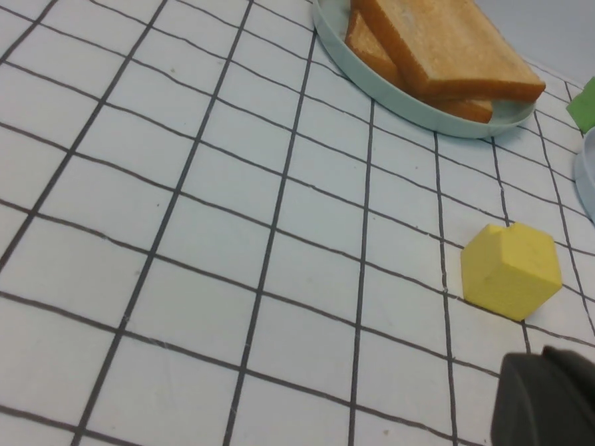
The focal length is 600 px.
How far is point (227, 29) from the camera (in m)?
0.38
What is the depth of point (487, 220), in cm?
36.3
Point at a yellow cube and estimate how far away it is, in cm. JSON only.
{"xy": [509, 269], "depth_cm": 28.9}
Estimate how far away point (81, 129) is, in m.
0.27
